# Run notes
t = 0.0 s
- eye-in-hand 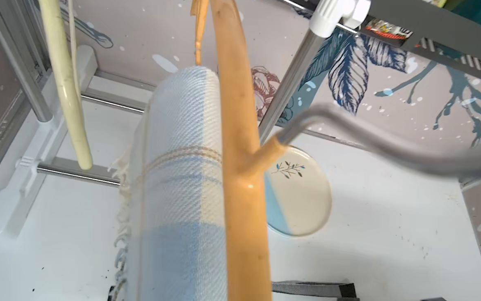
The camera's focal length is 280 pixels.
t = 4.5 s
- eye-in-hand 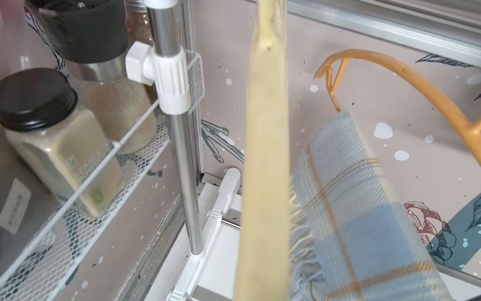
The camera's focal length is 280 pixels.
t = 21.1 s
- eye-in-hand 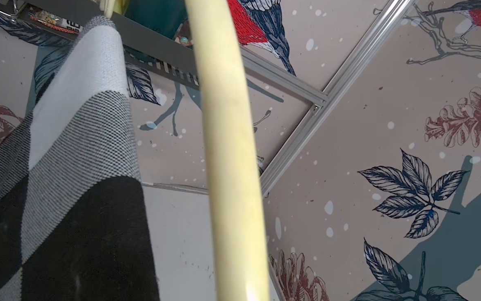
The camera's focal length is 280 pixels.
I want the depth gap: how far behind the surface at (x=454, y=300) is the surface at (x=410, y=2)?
189 mm
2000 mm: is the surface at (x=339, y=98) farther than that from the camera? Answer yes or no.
No
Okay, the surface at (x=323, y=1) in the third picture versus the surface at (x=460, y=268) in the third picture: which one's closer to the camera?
The surface at (x=460, y=268) in the third picture
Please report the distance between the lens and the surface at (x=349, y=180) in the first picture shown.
691 mm
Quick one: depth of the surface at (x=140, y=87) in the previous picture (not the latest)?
258 mm
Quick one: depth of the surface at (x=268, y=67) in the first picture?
640 mm
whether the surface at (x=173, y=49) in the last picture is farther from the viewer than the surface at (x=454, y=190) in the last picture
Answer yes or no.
No
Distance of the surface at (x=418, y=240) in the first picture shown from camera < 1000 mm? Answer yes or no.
Yes
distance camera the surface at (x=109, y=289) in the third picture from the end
448 mm
